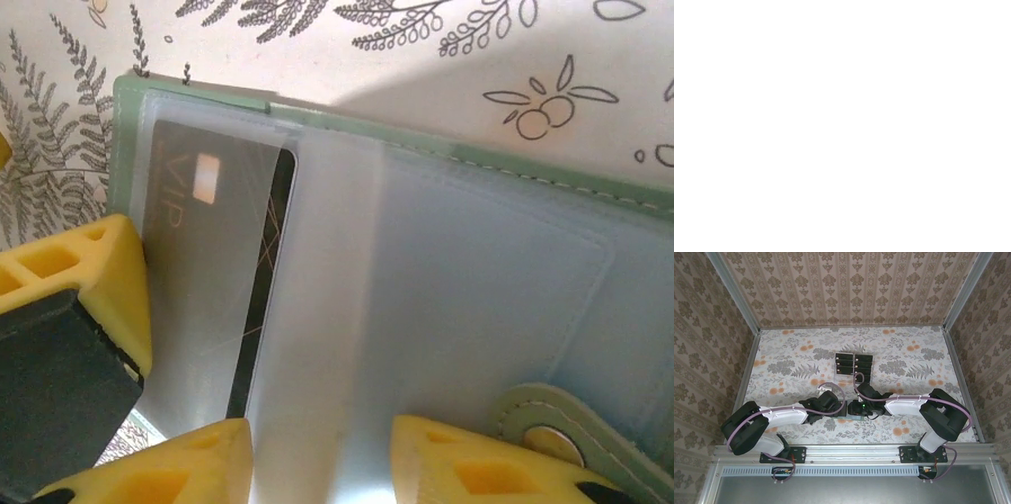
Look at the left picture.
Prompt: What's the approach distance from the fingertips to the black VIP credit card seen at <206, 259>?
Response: 42 millimeters.

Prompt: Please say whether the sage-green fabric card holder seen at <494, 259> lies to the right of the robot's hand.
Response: Yes.

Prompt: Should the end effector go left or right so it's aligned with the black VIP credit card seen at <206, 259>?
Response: Left.

